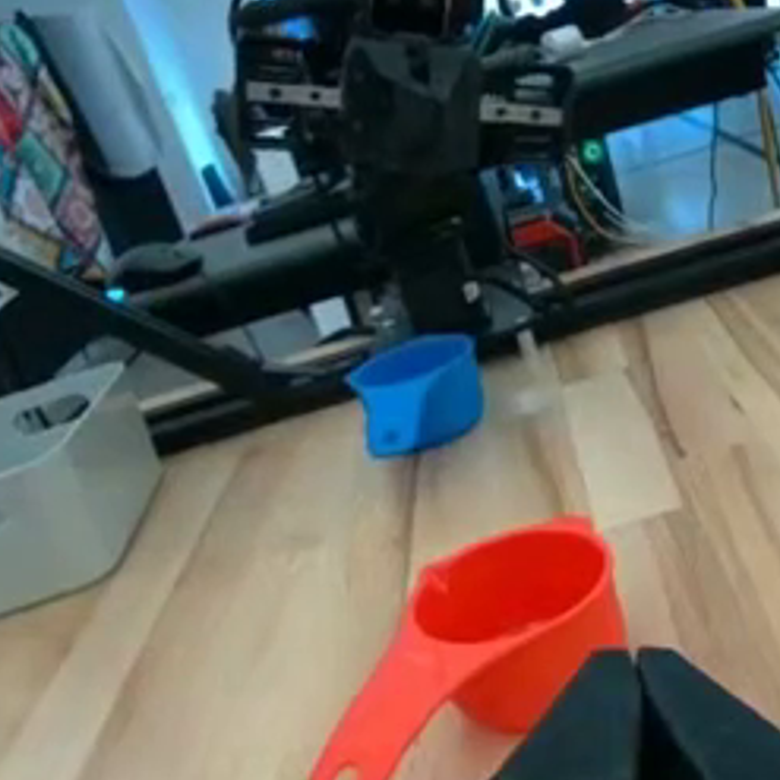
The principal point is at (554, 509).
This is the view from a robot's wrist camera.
Query: Estimate the camera-relative 3D coordinates of the dark blue measuring cup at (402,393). Units: metres. Axes: x right, y down, z forward.
Result: (-0.083, -0.070, 0.598)
